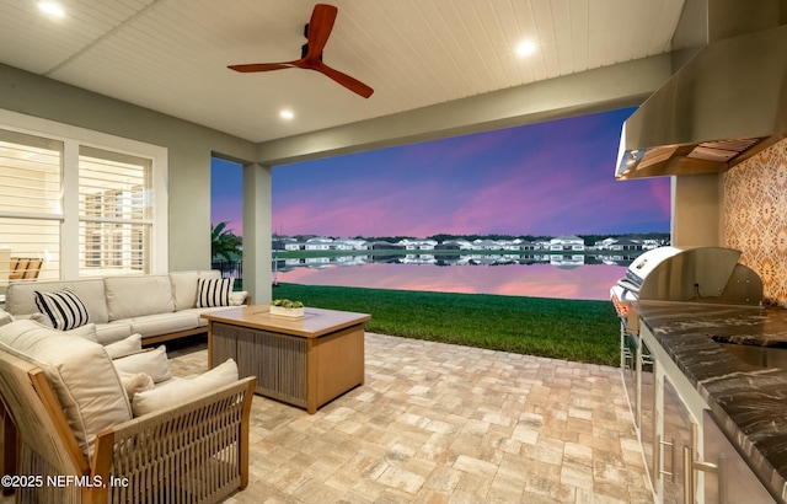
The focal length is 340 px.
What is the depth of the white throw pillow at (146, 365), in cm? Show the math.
Edge pixels: (117, 371), (167, 356)
Real span ≈ 27.7 cm
Span in pixels = √((167 - 117)² + (371 - 356)²) = 52 px
Distance = focal length · real span / span in pixels = 340 · 27.7 / 52 = 181.1 cm
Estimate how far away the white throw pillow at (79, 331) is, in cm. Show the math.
Edge pixels: (64, 331), (98, 341)
Real span ≈ 23.3 cm
Span in pixels = √((98 - 64)² + (341 - 331)²) = 35 px
Distance = focal length · real span / span in pixels = 340 · 23.3 / 35 = 226.3 cm
